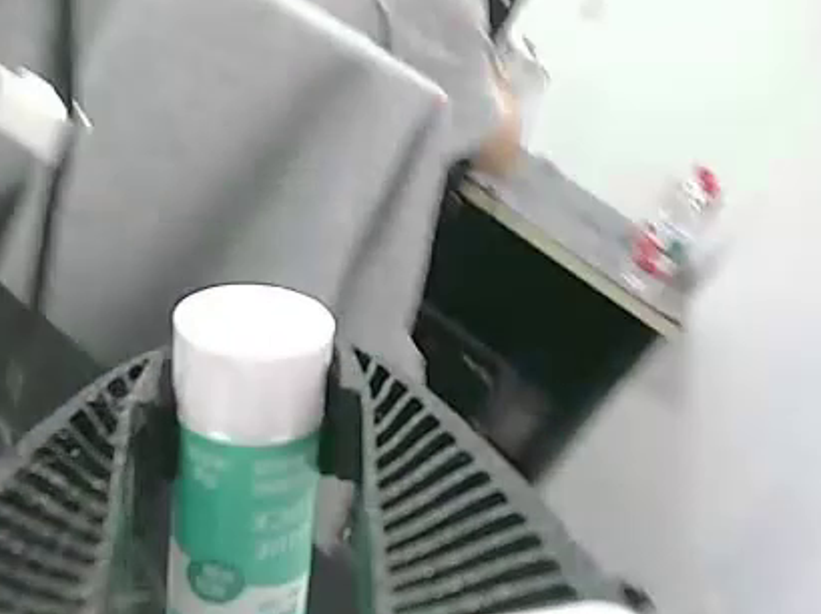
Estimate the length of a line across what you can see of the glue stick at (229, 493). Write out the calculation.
Real span: about 2.0 cm
Opposite edges: (173, 492), (316, 497)
Span in pixels = sqrt((316 - 173)^2 + (497 - 492)^2) = 143 px
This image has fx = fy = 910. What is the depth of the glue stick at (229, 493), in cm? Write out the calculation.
Distance = focal length * real span / span in pixels = 910 * 2.0 / 143 = 12.7 cm
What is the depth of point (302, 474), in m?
0.127
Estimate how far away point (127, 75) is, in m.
0.790
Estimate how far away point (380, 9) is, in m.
0.883
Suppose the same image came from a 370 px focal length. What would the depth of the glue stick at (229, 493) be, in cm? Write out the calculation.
Distance = focal length * real span / span in pixels = 370 * 2.0 / 143 = 5.2 cm
